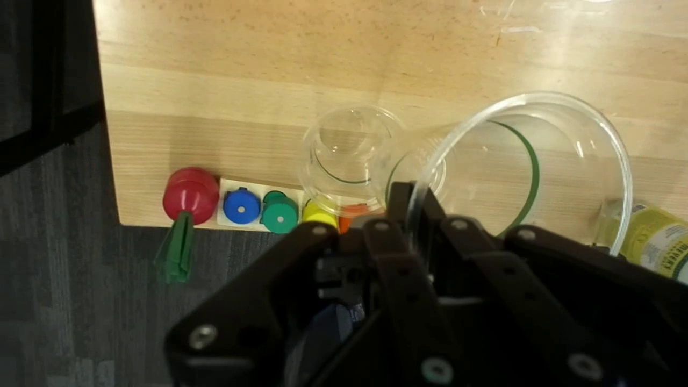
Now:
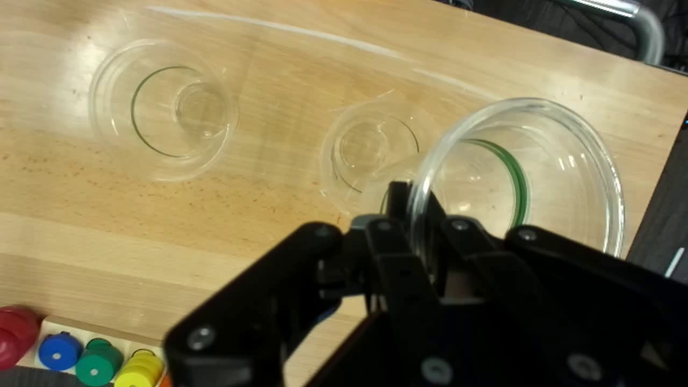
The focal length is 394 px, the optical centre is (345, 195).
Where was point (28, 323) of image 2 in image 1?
[211, 180]
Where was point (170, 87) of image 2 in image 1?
out of view
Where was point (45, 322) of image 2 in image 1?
[223, 180]
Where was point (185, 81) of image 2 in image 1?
out of view
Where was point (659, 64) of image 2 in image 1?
out of view
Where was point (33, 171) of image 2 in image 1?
[190, 20]
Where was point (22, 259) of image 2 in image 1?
[191, 119]
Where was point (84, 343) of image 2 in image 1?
[261, 196]
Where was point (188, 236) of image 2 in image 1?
[348, 77]
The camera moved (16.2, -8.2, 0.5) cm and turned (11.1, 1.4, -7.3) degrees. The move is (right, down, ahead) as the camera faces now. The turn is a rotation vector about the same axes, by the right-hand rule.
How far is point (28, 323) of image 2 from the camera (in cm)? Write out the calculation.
Match in image 1: (211, 180)
Lens distortion: small
Without the rotation = (211, 180) rotated by (-11.1, -1.4, 7.3) degrees = (197, 239)
Disparity in x = 197 - 28 = 169 px
Pixels from centre = 197 - 345 = -148 px
Depth = (focal length * move right - pixels from centre * move ahead) / disparity = (394 * 16.2 - (-148) * 0.5) / 169 = (6382.8 - (-74)) / 169 = 6456.8 / 169 = 38.2 cm
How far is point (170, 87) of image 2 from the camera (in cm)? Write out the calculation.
Match in image 1: out of view, so can't triangulate
Depth by eye: about 36.8 cm
